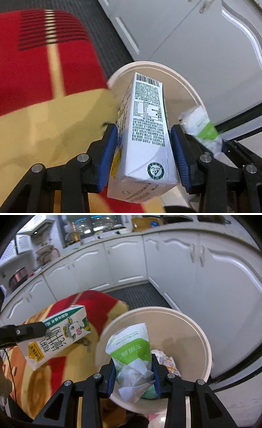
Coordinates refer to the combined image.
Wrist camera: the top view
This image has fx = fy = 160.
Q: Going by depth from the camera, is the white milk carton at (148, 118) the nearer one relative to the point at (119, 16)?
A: yes
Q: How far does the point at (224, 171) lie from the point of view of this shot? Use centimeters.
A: It's 6.4 cm away.
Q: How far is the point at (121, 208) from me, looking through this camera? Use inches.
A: Around 5.6 in.
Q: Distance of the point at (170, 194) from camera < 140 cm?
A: yes
